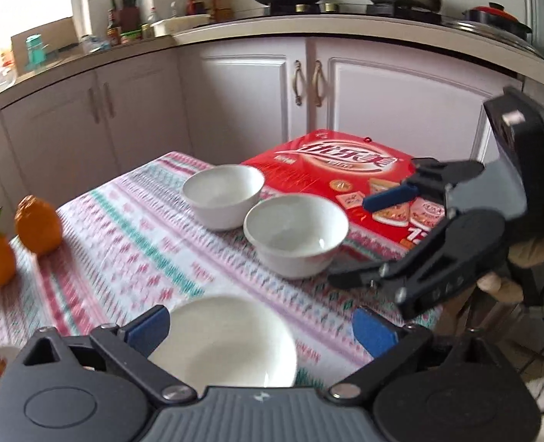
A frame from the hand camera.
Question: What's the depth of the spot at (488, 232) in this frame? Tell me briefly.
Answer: Estimated at 0.126 m.

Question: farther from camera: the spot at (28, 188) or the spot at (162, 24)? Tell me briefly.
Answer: The spot at (162, 24), I'd say.

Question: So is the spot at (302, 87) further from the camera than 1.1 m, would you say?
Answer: no

